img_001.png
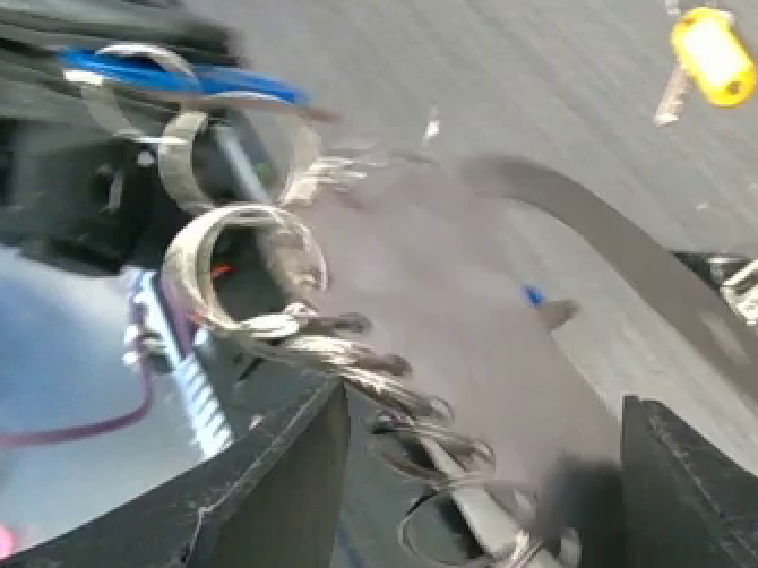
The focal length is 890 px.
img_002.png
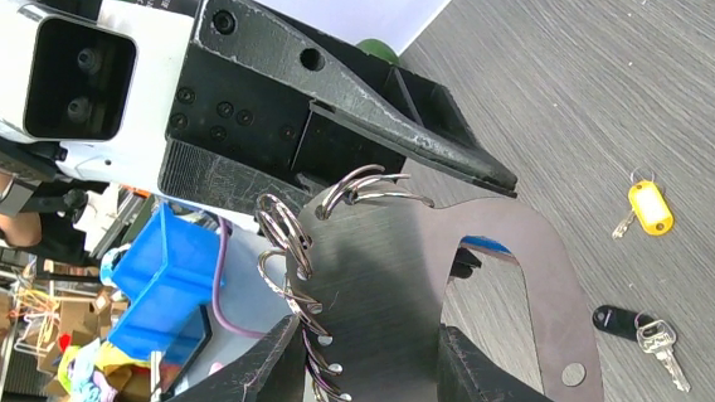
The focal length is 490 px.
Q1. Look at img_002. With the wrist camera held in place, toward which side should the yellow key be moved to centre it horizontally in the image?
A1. Left.

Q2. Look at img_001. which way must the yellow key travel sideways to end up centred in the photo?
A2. Left.

